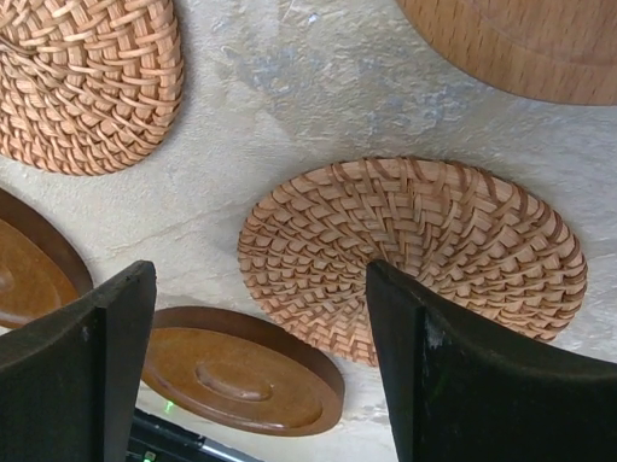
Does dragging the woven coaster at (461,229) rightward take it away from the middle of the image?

yes

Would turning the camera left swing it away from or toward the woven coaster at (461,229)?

away from

